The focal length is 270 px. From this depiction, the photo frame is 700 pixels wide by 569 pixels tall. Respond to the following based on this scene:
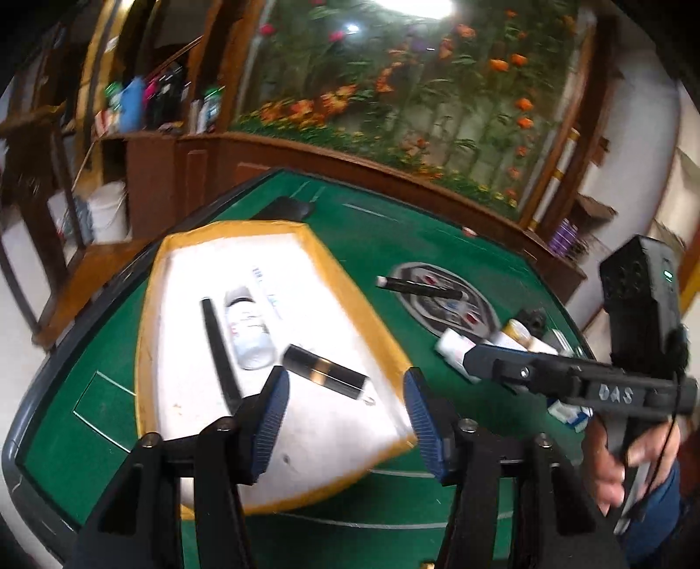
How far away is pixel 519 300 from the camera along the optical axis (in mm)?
481

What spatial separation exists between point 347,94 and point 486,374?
1.378m

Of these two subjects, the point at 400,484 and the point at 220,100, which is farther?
the point at 220,100

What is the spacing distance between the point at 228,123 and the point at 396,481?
157.6 centimetres

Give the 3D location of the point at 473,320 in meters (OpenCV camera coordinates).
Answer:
(0.189, 0.026, 0.368)

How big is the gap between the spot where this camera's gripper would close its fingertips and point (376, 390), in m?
0.100

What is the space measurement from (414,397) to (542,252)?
1.665 m

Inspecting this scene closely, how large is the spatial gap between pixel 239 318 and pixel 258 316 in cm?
1.7

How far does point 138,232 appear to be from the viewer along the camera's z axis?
131.3 cm

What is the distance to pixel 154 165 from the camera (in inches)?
41.27

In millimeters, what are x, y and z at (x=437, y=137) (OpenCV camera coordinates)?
(477, -863, 1158)

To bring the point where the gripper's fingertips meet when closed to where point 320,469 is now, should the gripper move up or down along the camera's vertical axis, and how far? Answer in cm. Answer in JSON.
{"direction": "down", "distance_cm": 8.1}

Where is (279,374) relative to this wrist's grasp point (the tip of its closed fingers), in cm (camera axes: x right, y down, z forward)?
(-2.8, -0.4, -2.1)

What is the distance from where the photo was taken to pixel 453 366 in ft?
0.906

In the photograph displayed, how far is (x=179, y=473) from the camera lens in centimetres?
6.1

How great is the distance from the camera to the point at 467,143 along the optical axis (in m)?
1.158

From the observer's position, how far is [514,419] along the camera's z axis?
0.796 feet

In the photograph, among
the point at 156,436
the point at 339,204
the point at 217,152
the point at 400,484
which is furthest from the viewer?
the point at 217,152

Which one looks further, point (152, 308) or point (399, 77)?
point (399, 77)

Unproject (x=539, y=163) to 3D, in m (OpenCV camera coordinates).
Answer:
(1.126, -0.807, 1.111)

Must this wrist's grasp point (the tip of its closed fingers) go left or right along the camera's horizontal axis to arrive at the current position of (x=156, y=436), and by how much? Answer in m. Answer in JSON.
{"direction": "left", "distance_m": 0.062}

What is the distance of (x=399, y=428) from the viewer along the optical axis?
0.197 m

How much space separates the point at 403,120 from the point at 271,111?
0.682 m

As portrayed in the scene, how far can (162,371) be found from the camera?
0.172 m

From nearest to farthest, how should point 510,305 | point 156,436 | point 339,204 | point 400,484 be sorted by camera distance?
point 156,436, point 400,484, point 510,305, point 339,204

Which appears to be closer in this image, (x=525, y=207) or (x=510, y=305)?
(x=510, y=305)

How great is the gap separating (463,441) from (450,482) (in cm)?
1.4
